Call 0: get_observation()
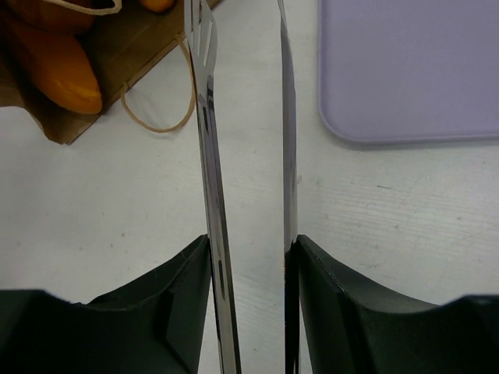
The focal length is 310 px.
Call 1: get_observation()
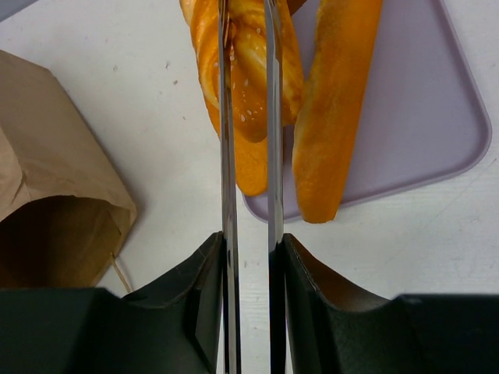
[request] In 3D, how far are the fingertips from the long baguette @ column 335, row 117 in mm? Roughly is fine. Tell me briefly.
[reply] My estimate: 131 millimeters.
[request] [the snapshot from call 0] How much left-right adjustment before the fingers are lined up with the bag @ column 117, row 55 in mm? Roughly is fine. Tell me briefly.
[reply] I'd say 146 millimeters to the left.
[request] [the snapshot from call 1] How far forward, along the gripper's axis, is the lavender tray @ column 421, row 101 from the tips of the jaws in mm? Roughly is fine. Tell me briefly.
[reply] 148 millimeters along the approach axis.
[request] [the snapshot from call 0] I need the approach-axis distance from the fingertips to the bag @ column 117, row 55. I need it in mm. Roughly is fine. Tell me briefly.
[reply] Looks like 237 millimeters.
